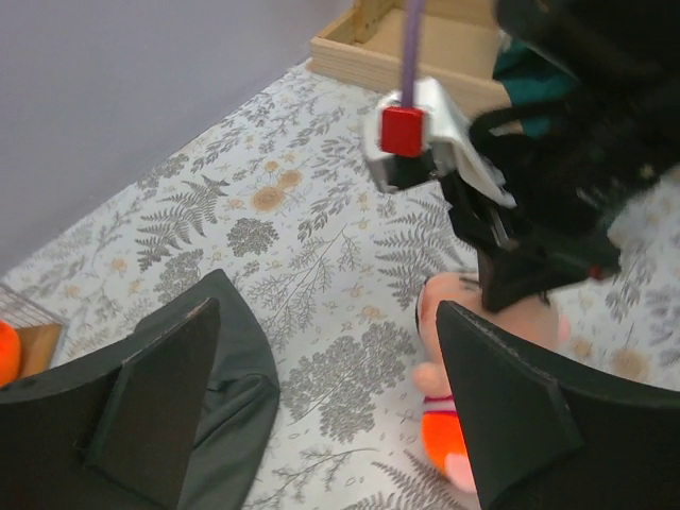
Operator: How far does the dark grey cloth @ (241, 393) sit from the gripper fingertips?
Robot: 23.1 cm
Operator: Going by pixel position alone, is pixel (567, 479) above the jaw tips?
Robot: no
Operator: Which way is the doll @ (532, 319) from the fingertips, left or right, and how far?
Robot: right by 14.1 cm
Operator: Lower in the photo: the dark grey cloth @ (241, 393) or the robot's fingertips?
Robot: the dark grey cloth @ (241, 393)
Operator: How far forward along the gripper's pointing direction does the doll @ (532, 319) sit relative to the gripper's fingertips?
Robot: 7.1 cm
